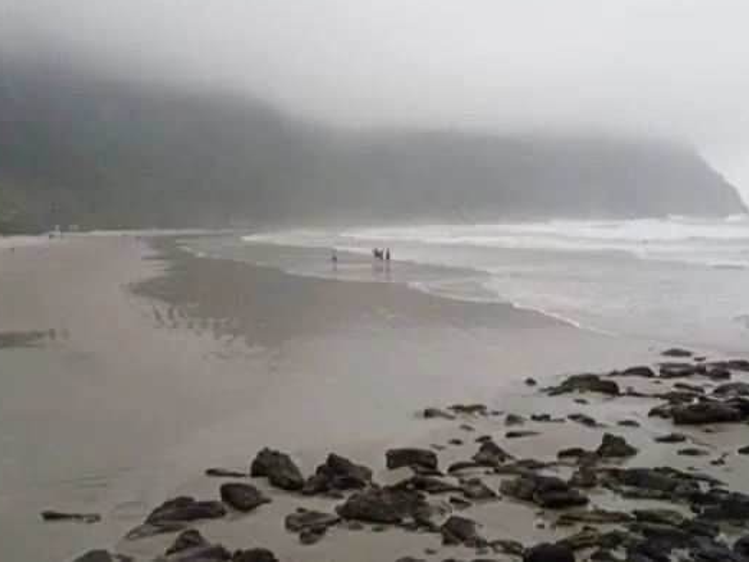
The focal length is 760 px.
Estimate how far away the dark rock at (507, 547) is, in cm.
624.6
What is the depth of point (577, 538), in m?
6.281
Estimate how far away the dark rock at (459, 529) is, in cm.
648.4
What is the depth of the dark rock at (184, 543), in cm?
621.3
